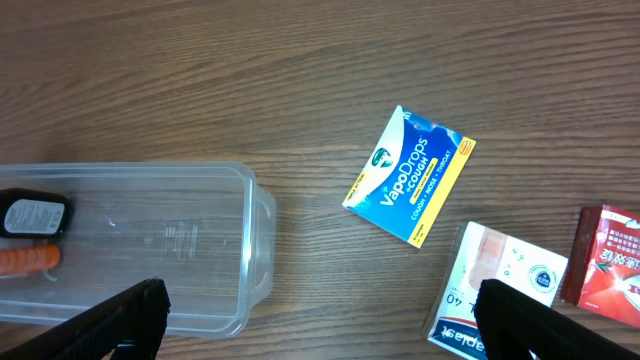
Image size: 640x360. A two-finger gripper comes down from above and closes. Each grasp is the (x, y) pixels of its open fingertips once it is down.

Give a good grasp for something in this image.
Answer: [[366, 157], [449, 200]]

